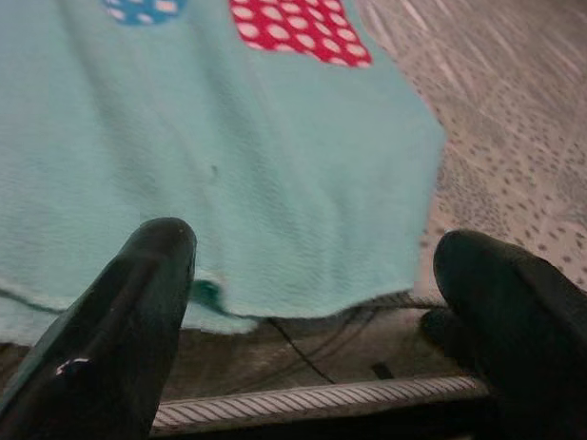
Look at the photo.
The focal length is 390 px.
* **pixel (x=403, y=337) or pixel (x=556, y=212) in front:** Pixel (x=403, y=337)
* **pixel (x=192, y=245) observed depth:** 9.8 centimeters
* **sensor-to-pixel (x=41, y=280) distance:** 14.7 centimeters
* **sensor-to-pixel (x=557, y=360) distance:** 6.1 centimeters
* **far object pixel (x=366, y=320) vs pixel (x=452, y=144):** Pixel (x=452, y=144)
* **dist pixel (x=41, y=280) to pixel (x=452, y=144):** 32.2 centimeters
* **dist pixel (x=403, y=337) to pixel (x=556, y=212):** 20.9 centimeters
